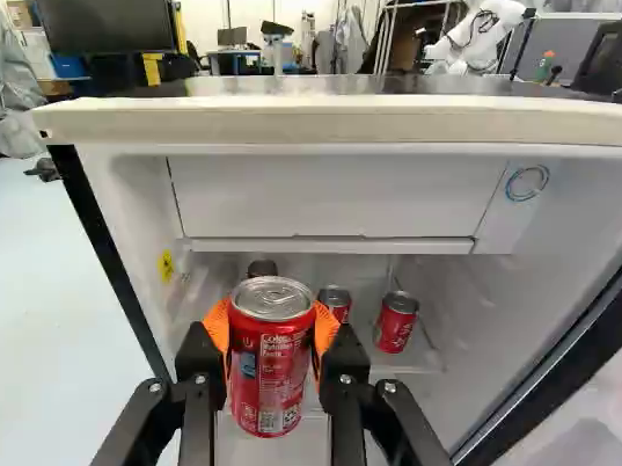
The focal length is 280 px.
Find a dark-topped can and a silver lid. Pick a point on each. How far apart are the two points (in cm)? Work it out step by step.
Dark-topped can: pixel (335, 297), depth ≈ 47.0 cm
Silver lid: pixel (399, 300), depth ≈ 44.9 cm
Difference in the image plane ≈ 9.9 cm
Depth difference = 47.0 − 44.9 = 2.1 cm
Total distance = √(difference in the image plane² + depth difference²) = √(9.9² + 2.1²) = 10.1 cm
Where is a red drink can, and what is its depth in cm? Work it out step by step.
Location: (394, 326)
Opposite edges: (387, 351), (404, 292)
Size in pixels = √((404 − 387)² + (351 − 292)²) = 61 px
True size ≈ 10.5 cm
Depth = focal length × true size / size in pixels = 280 × 10.5 / 61 = 48.2 cm
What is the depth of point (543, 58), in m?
2.246
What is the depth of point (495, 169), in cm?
25.3
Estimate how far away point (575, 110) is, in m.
0.160
